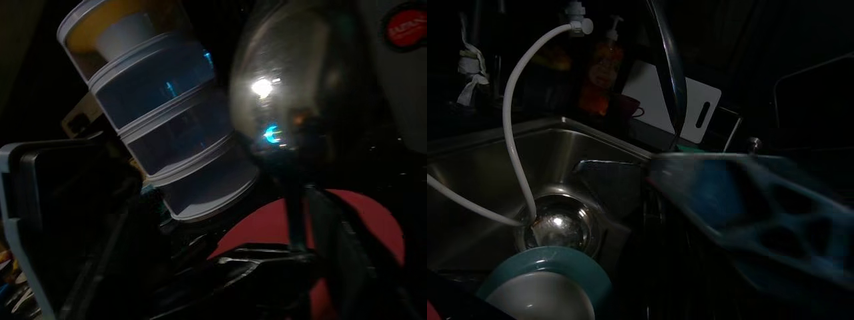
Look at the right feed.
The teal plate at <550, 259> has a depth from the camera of 0.409 m.
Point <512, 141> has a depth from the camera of 0.351 m.
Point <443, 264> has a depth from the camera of 0.405 m.
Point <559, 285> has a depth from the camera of 0.375 m.
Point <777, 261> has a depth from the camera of 0.066 m.
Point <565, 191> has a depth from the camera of 0.649 m.
